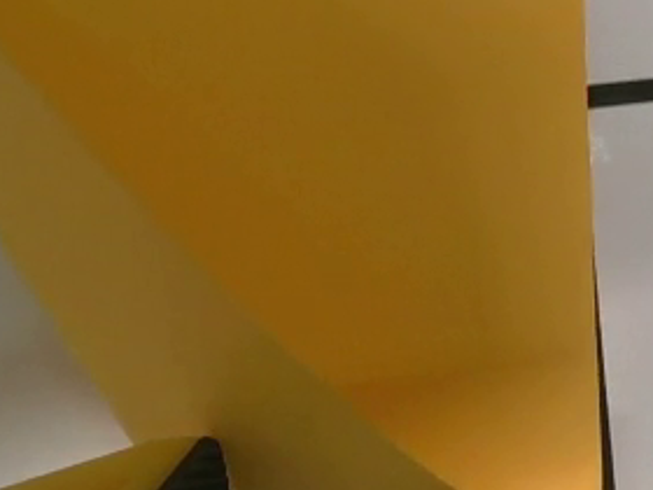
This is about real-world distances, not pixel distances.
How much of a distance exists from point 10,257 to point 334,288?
0.146 ft

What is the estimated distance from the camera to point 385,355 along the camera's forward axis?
0.348 ft

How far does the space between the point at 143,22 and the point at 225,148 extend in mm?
15

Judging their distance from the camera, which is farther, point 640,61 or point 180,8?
point 640,61

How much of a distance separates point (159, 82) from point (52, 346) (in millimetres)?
47

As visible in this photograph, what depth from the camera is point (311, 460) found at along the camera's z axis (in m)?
0.095

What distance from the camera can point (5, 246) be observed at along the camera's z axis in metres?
0.120

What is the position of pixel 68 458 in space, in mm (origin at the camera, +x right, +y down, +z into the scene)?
(-33, 27, 129)

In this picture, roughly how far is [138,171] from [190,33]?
0.58 inches

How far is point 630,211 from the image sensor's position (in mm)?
148

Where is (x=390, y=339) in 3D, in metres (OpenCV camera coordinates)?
(0.007, 0.011, 0.106)

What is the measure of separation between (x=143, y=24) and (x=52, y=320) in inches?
1.88

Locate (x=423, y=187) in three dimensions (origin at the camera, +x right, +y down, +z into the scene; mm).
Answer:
(11, -6, 103)

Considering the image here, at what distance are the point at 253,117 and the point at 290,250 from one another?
0.048 feet

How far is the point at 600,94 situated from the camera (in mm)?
143

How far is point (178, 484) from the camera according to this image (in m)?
0.086

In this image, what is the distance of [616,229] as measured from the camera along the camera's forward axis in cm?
14.7

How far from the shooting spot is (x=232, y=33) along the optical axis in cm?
9.5

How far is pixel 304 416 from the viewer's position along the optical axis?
91 mm
